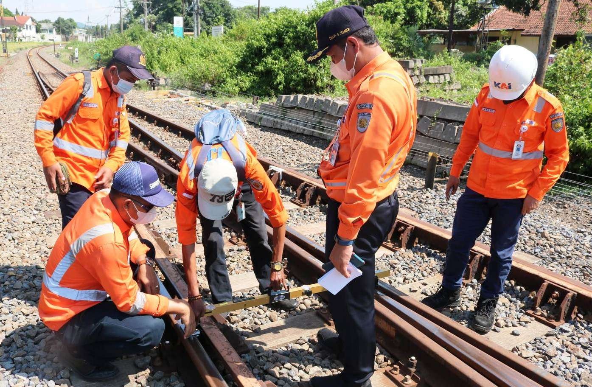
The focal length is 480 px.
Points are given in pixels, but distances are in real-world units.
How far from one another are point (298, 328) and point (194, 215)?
1.30 meters

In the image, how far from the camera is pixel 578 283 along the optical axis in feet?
13.6

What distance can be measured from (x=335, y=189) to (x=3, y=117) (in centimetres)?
1441

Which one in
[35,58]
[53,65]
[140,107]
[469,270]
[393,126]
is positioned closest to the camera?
[393,126]

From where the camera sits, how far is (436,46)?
128ft

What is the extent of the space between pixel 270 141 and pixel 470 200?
7308 millimetres

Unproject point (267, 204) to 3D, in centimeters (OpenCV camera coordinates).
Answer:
(-20, 8, 338)

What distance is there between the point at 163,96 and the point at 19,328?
54.6 feet

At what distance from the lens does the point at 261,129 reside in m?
12.4

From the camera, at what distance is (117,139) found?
4.27 metres

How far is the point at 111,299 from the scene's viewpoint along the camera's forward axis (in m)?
3.06

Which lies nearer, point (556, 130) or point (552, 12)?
point (556, 130)

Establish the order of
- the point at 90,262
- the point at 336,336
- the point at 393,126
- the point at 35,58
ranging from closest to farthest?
1. the point at 393,126
2. the point at 90,262
3. the point at 336,336
4. the point at 35,58

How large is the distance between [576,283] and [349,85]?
9.65 ft

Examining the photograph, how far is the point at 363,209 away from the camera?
2.37m

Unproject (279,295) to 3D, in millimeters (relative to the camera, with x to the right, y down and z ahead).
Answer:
(-121, 733, 3467)

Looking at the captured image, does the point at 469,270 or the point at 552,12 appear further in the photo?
the point at 552,12

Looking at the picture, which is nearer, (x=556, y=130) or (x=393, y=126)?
(x=393, y=126)

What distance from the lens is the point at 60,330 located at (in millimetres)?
3051

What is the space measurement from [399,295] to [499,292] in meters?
0.78

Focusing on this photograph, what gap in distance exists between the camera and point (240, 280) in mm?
4477

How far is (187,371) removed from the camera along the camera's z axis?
3311mm

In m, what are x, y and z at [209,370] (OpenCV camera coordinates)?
(-0.54, 1.10, 3.01)
